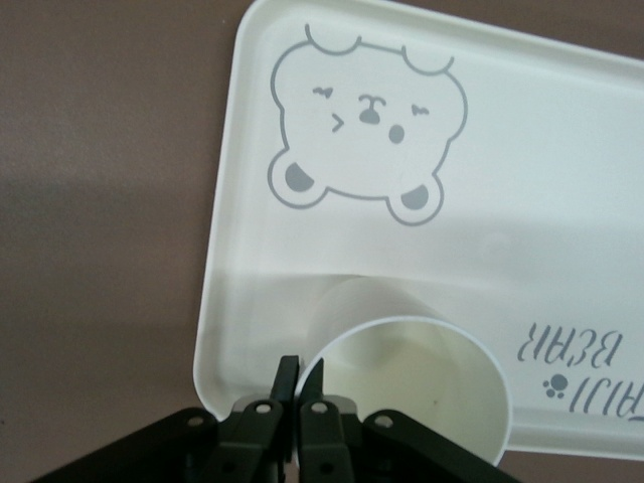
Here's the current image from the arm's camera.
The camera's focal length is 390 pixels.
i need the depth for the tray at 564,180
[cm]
21.7 cm
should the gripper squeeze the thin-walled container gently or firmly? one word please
gently
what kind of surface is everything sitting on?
it's all resting on a plain brown surface.
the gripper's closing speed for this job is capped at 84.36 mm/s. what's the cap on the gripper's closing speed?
the closing speed is capped at 84.36 mm/s.
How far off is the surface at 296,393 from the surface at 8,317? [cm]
16.0 cm
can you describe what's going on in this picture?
a black two-fingered gripper is at the rim of a white cup, which sits on a white tray. the tray has a grey cartoon bear face and some grey lettering printed on it, both upside down from this view.
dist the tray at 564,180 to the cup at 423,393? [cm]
14.3 cm
